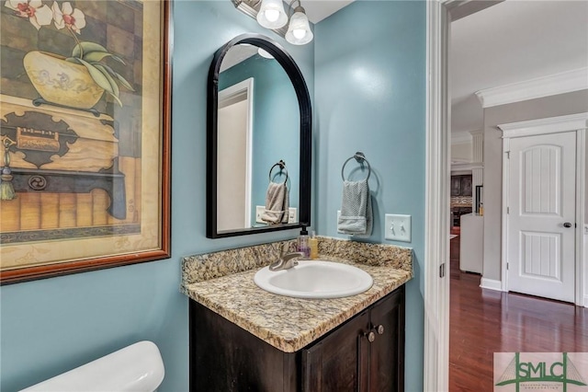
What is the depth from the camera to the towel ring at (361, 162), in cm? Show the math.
Opposite edges: (341, 170), (371, 170)
Physical size across the line of sight ≈ 15.8 cm
Apparent size = 371 − 341 = 30 px
Focal length ≈ 280 px
Distance = focal length × physical size / apparent size = 280 × 15.8 / 30 = 147.5 cm
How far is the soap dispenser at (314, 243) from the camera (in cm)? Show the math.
Opposite edges: (313, 230), (314, 259)
Physical size across the line of sight ≈ 15.5 cm
Apparent size = √((314 − 313)² + (259 − 230)²) = 29 px
Distance = focal length × physical size / apparent size = 280 × 15.5 / 29 = 149.7 cm
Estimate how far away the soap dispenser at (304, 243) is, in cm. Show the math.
Opposite edges: (304, 226), (304, 258)
Physical size across the line of sight ≈ 16.4 cm
Apparent size = 258 − 226 = 32 px
Distance = focal length × physical size / apparent size = 280 × 16.4 / 32 = 143.5 cm
